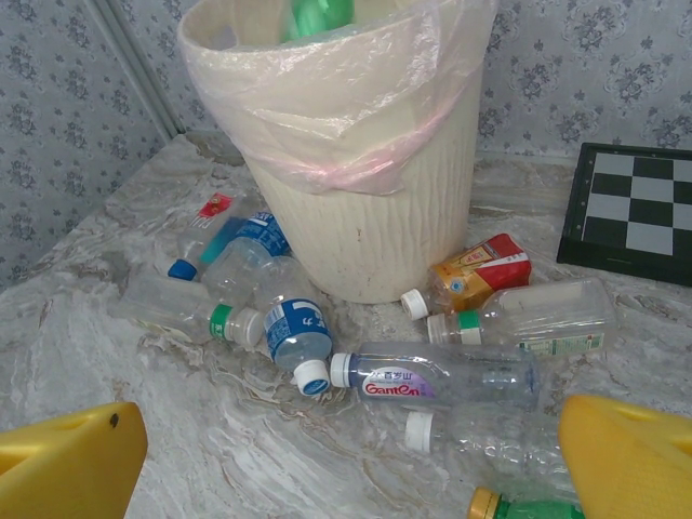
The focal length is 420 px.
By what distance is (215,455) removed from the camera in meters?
0.404

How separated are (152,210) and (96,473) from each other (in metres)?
0.699

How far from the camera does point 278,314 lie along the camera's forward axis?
0.426m

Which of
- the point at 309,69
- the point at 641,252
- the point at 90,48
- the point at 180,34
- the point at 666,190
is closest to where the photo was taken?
the point at 309,69

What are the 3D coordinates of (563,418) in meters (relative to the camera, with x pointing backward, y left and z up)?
(-0.093, -0.048, -0.035)

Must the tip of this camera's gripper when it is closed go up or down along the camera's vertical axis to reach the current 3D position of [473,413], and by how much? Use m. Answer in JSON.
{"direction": "down", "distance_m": 0.086}

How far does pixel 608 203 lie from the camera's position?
46.9 centimetres

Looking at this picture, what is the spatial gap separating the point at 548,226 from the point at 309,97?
0.368 m

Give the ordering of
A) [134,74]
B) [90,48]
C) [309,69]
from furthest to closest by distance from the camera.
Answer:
[134,74] > [90,48] > [309,69]

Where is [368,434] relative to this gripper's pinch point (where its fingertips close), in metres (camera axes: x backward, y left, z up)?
(-0.297, -0.018, -0.126)

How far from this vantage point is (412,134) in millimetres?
312

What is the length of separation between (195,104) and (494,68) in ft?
1.921

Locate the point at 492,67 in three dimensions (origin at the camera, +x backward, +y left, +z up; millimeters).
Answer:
(-572, -198, 263)

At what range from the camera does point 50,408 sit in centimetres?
47.8

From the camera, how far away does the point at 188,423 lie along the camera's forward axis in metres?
0.432

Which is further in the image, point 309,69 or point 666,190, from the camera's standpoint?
point 666,190

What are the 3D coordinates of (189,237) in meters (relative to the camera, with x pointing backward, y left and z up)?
(-0.558, 0.209, 0.030)

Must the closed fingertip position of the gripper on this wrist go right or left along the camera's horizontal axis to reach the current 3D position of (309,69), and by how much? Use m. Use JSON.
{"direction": "left", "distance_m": 0.025}

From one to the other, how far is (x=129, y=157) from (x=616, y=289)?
870 millimetres

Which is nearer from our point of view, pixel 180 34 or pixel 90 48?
pixel 180 34

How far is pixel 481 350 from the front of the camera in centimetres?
37.7

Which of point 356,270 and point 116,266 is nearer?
point 356,270

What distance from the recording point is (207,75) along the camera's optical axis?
0.297 m

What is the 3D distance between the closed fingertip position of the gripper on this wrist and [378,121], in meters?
0.241

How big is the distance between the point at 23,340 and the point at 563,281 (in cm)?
66.5

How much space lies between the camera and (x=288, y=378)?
0.445 meters

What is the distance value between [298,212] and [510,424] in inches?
9.85
